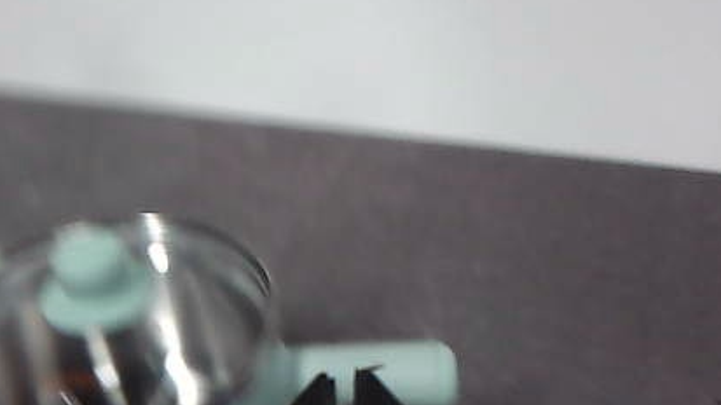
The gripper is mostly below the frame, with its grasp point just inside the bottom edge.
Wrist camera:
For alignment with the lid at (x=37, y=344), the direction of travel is left.
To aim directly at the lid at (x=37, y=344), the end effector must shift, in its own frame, down.
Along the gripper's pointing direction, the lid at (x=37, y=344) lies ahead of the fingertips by 23.7 centimetres.
